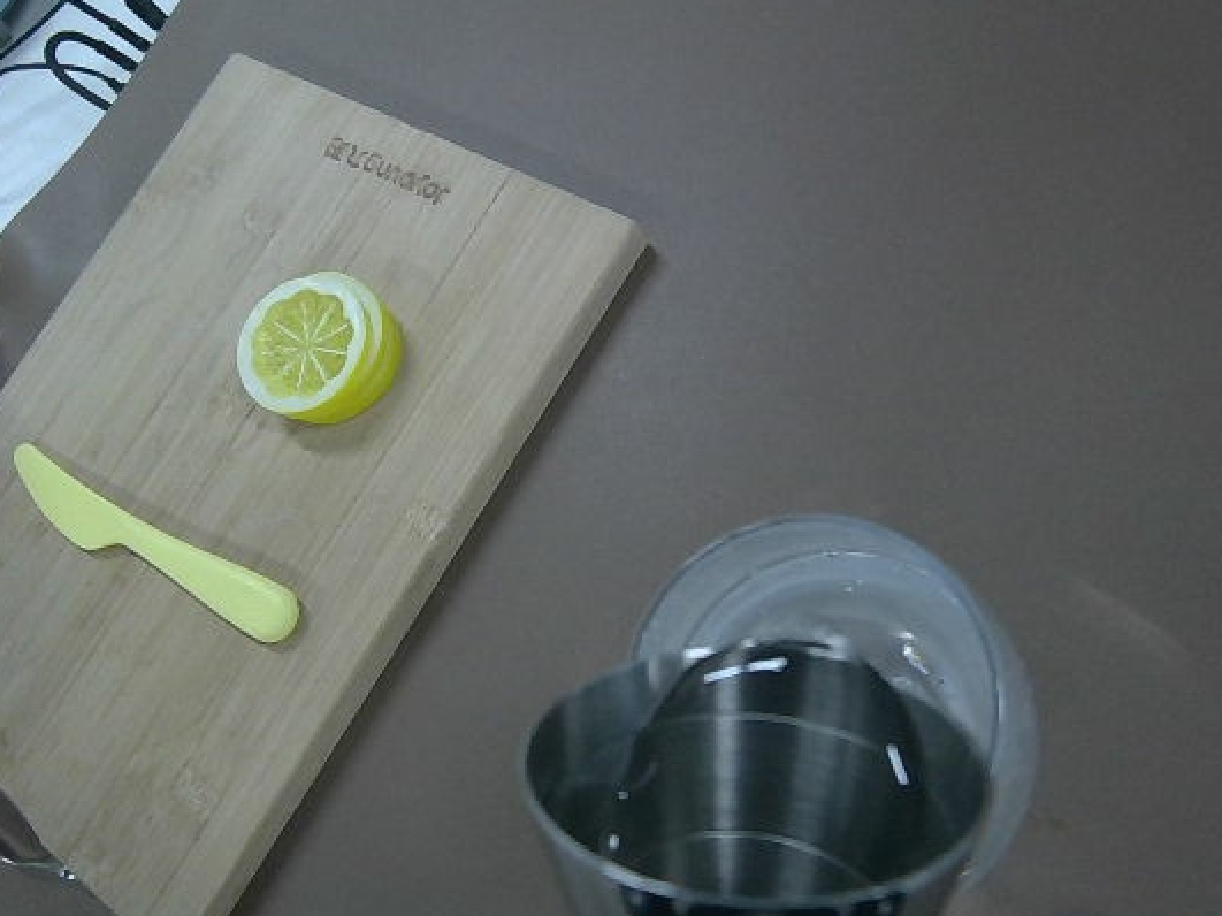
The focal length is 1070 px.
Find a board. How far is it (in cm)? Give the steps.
Location: (187, 643)
Edges: (17, 803), (437, 138)
Span in pixels = √((437 - 17)² + (803 - 138)²) = 787 px
Actual span ≈ 32.2 cm
Depth = focal length · actual span / span in pixels = 1070 · 32.2 / 787 = 43.8 cm
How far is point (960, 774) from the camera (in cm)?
15.8
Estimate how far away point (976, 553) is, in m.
0.365
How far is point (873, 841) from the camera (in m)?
0.171
